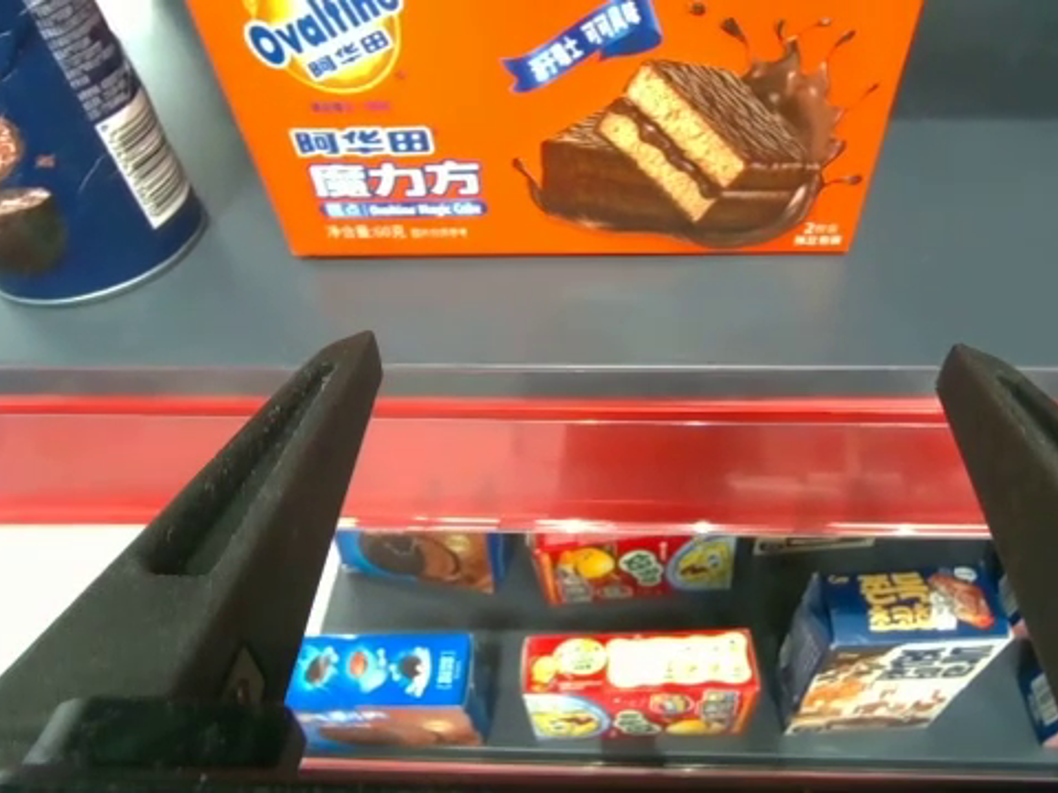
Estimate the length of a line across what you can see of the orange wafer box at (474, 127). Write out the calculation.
True size ≈ 18.3 cm
Opposite edges: (241, 127), (884, 127)
Size in the image = 884 − 241 = 643 px
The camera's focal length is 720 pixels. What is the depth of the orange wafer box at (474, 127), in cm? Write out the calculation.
Depth = focal length × true size ÷ size in the image = 720 × 18.3 ÷ 643 = 20.5 cm
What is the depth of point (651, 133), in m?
0.20
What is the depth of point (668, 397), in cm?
19.4
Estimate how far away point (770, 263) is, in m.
0.22
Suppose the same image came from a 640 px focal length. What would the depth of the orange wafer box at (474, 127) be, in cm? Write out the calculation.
Depth = focal length × true size ÷ size in the image = 640 × 18.3 ÷ 643 = 18.2 cm
